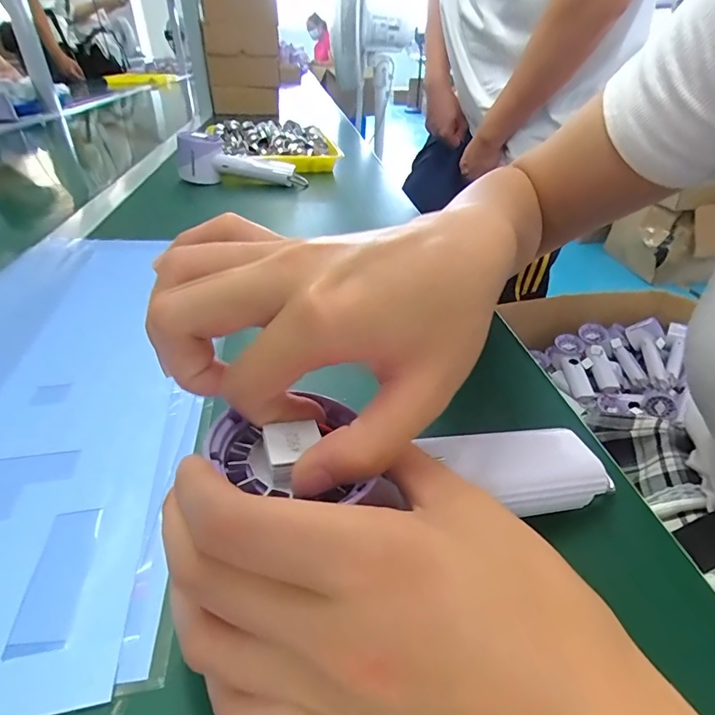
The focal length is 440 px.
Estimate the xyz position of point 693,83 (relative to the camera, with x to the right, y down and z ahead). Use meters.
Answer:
(0.169, -0.138, 0.221)

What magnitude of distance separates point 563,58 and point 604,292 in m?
0.576

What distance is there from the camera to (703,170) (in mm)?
245

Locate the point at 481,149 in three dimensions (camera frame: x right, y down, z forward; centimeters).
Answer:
(22.2, -37.3, 78.8)

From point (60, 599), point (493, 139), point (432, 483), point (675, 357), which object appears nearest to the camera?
point (432, 483)

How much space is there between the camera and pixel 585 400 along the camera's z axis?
923 mm

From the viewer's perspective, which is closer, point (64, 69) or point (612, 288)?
point (612, 288)

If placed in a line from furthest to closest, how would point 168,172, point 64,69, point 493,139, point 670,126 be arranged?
1. point 64,69
2. point 493,139
3. point 168,172
4. point 670,126

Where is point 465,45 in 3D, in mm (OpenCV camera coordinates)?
(192, -554, 781)

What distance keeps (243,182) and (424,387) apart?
63.2 centimetres

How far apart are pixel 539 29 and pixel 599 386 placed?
68.5cm

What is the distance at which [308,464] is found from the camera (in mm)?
143

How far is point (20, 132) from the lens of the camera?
43.24 inches

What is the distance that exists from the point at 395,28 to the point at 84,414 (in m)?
1.673

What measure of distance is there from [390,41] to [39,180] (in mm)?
1624

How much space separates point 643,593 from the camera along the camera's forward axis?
198 mm

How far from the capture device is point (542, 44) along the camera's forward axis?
2.119ft

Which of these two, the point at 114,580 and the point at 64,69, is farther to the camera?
the point at 64,69

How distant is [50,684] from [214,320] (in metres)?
0.136

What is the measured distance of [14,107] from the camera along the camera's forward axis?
1.106 meters

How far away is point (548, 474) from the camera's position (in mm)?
202

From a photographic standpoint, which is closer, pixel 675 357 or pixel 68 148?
pixel 675 357

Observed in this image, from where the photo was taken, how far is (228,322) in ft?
0.493
